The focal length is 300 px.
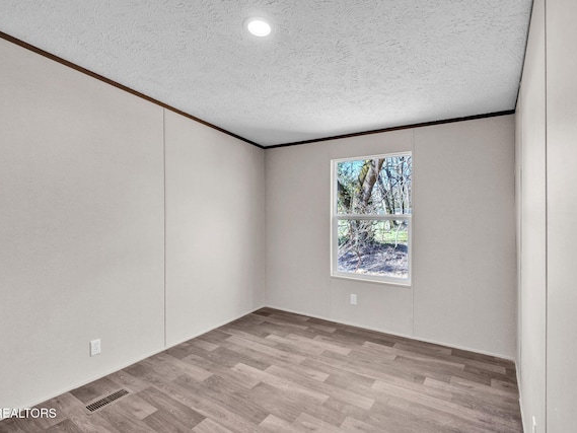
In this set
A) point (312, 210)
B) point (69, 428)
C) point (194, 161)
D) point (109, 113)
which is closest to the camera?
point (69, 428)

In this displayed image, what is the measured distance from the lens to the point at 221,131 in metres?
3.71

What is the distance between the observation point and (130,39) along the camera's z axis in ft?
6.21

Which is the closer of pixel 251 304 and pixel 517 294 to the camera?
pixel 517 294

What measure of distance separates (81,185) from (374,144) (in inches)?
119

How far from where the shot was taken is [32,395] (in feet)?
6.80

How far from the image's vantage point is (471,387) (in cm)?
239

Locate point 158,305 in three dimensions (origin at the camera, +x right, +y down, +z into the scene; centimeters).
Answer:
(-127, 88, 295)

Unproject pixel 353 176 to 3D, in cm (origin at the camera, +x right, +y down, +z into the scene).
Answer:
(84, -51, 388)

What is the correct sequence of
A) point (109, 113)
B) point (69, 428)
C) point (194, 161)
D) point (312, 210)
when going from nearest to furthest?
point (69, 428) → point (109, 113) → point (194, 161) → point (312, 210)

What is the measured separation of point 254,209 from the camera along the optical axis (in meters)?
4.32

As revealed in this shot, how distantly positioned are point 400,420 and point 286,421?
764mm

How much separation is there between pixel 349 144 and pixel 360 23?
2.15 metres

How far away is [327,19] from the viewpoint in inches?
65.9

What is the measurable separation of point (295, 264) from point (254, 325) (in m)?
0.99

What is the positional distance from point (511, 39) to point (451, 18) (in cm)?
48

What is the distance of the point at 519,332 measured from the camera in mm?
2431

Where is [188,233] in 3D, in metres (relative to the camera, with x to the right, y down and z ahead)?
(-1.09, 0.19, 3.27)

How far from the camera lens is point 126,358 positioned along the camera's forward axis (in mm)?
2670

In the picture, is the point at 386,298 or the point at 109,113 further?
the point at 386,298

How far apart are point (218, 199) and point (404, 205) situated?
7.28ft

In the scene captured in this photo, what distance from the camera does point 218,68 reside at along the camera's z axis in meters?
2.24

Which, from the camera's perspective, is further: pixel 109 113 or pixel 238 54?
pixel 109 113
